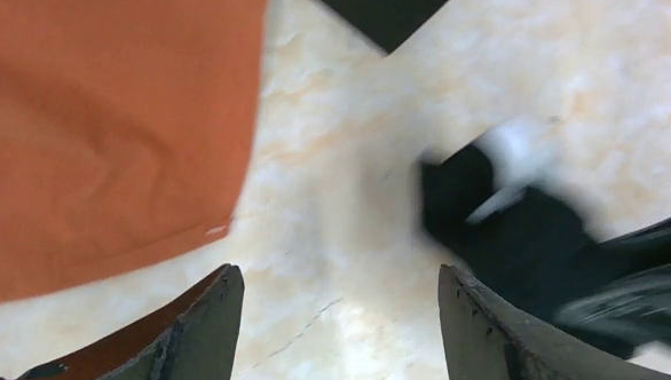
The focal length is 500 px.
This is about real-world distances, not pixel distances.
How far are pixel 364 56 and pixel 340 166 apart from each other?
0.231 feet

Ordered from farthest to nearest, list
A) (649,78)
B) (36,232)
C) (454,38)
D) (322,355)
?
(649,78) → (454,38) → (322,355) → (36,232)

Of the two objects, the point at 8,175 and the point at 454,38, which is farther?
the point at 454,38

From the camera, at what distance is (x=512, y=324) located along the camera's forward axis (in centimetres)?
9.5

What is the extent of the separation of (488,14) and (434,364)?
0.763 feet

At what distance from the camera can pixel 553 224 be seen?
7.68 inches

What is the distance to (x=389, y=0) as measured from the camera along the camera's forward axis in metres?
0.264

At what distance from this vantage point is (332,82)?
291mm

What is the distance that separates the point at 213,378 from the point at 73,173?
0.483 ft

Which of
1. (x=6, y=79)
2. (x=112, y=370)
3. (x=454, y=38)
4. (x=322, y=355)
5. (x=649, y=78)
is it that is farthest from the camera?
(x=649, y=78)

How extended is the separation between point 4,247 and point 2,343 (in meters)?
0.043

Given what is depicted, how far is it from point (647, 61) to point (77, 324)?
0.429m

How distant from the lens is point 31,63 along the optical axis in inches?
8.33

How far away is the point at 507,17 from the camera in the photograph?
345mm

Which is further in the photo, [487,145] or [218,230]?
[218,230]

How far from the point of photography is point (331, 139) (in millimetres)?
285

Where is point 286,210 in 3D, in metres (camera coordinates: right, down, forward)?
(-0.026, 0.011, 0.269)

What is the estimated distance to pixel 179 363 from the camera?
3.57 inches

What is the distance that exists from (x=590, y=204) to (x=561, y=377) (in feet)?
1.025

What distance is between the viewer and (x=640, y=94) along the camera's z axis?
1.240 ft

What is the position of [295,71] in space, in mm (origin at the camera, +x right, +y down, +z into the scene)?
(-22, -67, 285)

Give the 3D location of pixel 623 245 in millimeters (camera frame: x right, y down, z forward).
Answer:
(117, 23, 198)

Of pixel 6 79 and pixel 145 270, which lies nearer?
pixel 6 79
